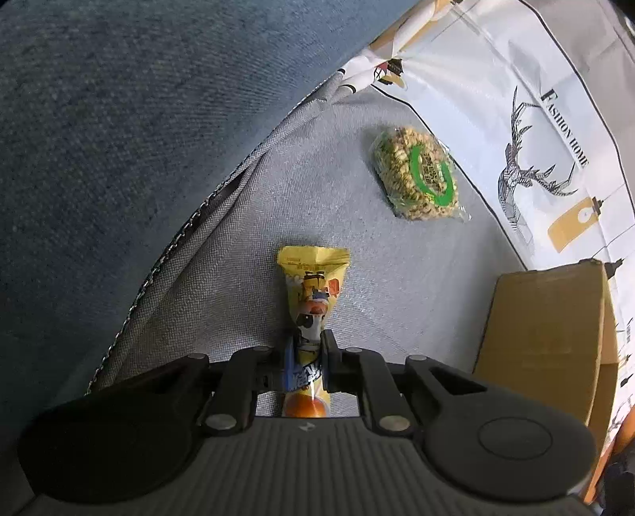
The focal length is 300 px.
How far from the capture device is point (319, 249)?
0.526 ft

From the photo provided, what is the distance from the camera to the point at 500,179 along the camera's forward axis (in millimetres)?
336

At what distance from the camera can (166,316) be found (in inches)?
5.24

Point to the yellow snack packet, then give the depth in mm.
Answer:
(314, 294), 144 mm

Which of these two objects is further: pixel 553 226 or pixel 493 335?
pixel 553 226

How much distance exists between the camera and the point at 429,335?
223mm

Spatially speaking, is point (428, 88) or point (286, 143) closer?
point (286, 143)

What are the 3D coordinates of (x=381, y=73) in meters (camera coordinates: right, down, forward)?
(0.074, -0.200, 0.253)

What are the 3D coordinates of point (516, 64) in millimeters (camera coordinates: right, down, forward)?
(274, -268, 249)

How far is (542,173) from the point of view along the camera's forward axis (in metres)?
0.33

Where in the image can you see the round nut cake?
(417, 173)

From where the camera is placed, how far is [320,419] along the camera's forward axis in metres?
0.06

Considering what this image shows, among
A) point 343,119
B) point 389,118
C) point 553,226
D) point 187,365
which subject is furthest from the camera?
point 553,226

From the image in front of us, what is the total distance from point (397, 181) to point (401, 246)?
0.165ft

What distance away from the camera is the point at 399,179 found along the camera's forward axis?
8.23 inches

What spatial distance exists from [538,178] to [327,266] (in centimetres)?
41.1

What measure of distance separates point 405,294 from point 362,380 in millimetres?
147

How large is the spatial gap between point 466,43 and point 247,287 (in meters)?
0.39

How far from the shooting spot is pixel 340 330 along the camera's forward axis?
0.19 meters
